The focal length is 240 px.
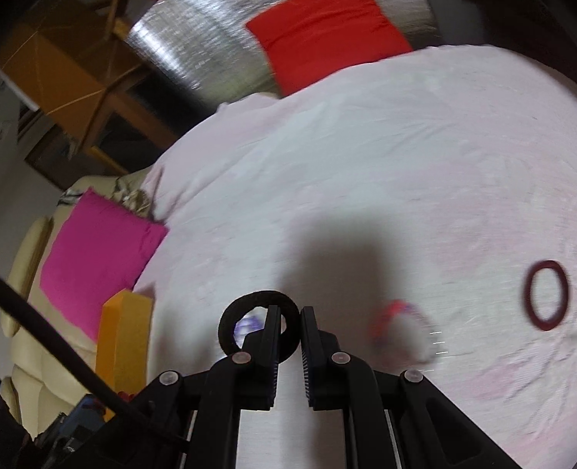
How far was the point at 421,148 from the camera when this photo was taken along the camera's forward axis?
0.219 m

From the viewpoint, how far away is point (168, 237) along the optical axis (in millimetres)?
511

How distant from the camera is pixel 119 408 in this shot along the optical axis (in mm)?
46

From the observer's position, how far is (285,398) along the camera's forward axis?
0.167 meters

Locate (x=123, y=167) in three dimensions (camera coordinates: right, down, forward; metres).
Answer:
(-0.781, -0.334, 0.897)

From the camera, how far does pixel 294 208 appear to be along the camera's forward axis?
0.283 meters

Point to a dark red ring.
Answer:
[546, 295]

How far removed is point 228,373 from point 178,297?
0.317m

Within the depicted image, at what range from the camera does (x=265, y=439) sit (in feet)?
0.498

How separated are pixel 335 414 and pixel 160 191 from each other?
658mm

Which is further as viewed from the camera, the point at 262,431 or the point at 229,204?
the point at 229,204

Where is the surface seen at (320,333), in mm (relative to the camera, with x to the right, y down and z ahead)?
(14, 43, 97)

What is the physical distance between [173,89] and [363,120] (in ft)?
2.967

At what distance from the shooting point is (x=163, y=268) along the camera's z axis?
1.410ft

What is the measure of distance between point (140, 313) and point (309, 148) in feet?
1.296

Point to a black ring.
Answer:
(260, 327)

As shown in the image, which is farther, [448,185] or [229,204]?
[229,204]

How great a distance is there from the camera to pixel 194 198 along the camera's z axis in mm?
526

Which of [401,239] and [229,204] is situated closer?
[401,239]
